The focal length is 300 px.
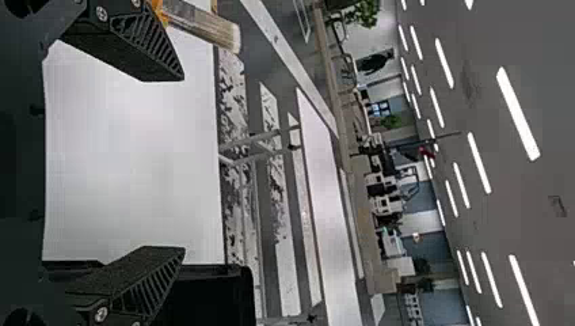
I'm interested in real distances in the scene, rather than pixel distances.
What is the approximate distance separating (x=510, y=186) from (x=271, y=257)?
13.680 ft

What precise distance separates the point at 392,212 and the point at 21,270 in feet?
32.038

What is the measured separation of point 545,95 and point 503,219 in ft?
9.665

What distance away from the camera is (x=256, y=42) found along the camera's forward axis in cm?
322.7

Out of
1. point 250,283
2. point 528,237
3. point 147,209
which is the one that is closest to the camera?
point 250,283

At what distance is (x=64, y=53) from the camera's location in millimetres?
369

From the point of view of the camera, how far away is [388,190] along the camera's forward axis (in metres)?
9.308

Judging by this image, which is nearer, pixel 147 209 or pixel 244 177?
pixel 147 209

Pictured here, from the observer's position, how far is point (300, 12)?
5957mm

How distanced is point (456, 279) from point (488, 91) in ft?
30.524

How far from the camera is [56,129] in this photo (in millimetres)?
338

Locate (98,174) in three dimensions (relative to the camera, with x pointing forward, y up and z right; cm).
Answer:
(37.3, -1.6, -24.7)

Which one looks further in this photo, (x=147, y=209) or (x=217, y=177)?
(x=217, y=177)

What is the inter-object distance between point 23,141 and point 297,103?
4.432ft

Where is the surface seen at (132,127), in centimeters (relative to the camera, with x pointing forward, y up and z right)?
(44.2, 5.2, -24.1)

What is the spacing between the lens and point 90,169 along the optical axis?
0.365 meters

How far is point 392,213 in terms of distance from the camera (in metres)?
9.325

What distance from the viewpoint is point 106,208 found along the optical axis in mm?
372

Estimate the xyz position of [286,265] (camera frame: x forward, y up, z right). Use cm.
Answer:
(259.1, -91.4, -4.7)

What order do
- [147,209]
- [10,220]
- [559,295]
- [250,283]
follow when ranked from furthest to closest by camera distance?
[559,295] → [147,209] → [250,283] → [10,220]

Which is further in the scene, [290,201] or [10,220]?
[290,201]

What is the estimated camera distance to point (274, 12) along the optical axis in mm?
4197

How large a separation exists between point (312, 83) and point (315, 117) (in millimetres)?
4037
